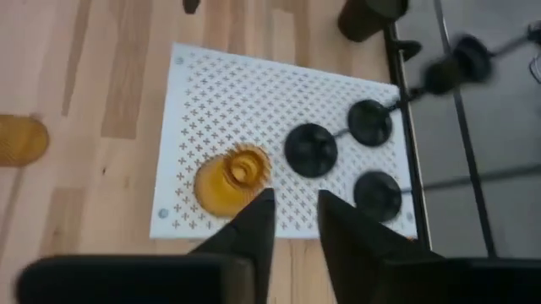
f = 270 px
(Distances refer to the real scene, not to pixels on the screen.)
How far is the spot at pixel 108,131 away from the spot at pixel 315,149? Approximately 29.4cm.
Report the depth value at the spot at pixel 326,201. Close to 9.2cm.
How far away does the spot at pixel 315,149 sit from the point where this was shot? Its depth is about 31.2cm.
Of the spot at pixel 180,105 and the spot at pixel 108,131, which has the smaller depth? I'd say the spot at pixel 180,105.
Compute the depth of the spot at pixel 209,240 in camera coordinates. Roughly 6.6cm.
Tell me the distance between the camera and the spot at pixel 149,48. 43.9cm.
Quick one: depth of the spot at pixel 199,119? That's 29.9cm.
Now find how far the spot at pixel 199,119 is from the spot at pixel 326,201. Just about 23.4cm.
